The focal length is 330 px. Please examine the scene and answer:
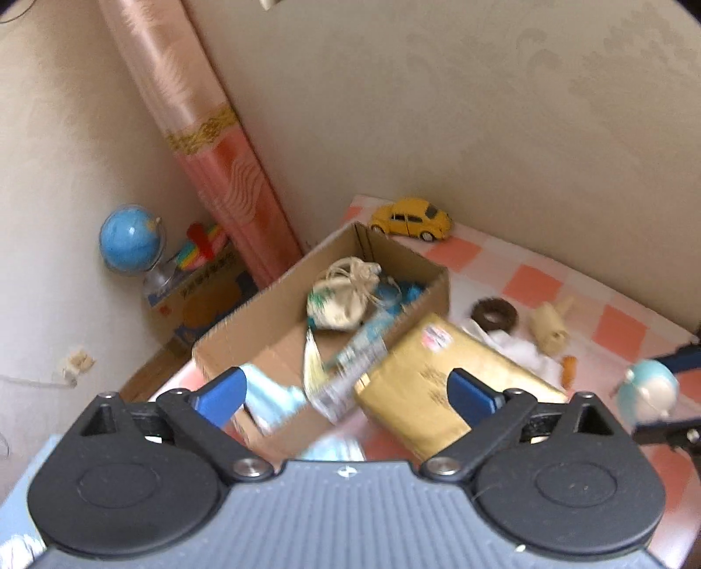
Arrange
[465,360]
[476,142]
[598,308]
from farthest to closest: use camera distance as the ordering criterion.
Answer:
1. [476,142]
2. [598,308]
3. [465,360]

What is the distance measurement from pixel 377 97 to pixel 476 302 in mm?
284

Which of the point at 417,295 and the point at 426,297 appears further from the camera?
the point at 417,295

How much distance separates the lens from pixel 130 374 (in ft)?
3.517

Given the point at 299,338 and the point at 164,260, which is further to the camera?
the point at 164,260

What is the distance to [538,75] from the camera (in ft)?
0.674

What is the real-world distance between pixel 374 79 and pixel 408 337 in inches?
12.59

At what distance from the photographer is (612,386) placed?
0.211 m

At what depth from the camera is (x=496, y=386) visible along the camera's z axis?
0.201 meters

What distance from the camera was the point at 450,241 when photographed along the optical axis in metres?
0.401

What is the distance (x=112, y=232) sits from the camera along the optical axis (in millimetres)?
733

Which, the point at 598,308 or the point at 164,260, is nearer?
the point at 598,308

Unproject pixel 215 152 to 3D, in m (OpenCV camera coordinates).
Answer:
(-0.298, -0.321, 0.646)

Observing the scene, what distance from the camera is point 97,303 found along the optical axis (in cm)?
90.2

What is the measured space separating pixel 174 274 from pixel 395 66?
2.905 ft

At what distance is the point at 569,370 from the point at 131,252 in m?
0.990

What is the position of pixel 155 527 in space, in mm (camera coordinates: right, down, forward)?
(-31, 38, 36)

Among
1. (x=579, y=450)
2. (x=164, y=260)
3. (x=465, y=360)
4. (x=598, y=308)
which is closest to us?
(x=579, y=450)

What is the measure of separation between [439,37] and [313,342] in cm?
34.8

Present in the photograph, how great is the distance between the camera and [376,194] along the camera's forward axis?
52.1cm

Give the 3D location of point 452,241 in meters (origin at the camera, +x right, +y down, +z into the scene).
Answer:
(0.135, -0.067, 0.399)

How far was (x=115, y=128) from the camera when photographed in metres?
0.735
